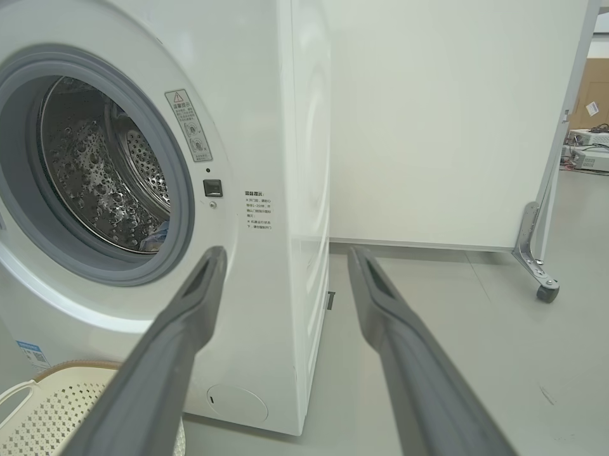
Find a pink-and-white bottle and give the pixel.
Can't see any pink-and-white bottle.
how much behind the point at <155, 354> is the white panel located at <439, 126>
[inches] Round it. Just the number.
34
